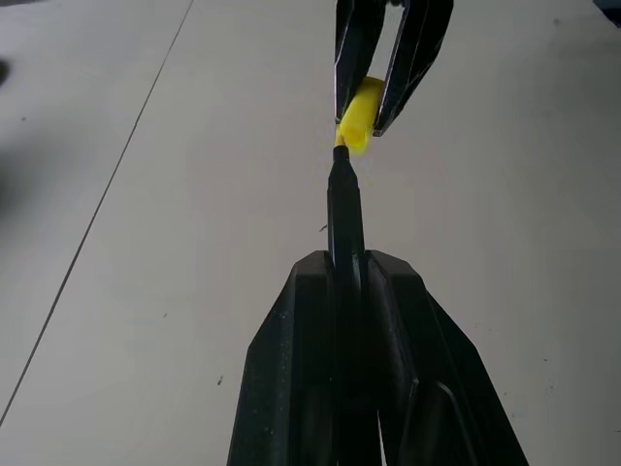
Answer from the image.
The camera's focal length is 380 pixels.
Need depth of pixel column 187, row 261 from the camera.

The depth is 8.9 inches.

What is the depth value of pixel column 387, row 404?

Approximately 2.6 inches.

Find which of pixel column 222, row 222 and pixel column 166, row 396 lies farther from the camera.

Pixel column 222, row 222, by depth.

quick check: pixel column 219, row 170 or pixel column 26, row 423 closer to cam?

The nearer one is pixel column 26, row 423.

How far apart are pixel column 222, row 222 and pixel column 387, row 404 in real space, point to point?

About 7.4 inches.

Please estimate how far pixel column 166, row 396 lies from pixel column 26, row 423.

~2.8 inches

Based on this photo, what's the distance between pixel column 108, row 213 and pixel column 219, row 170?

Approximately 3.2 inches.

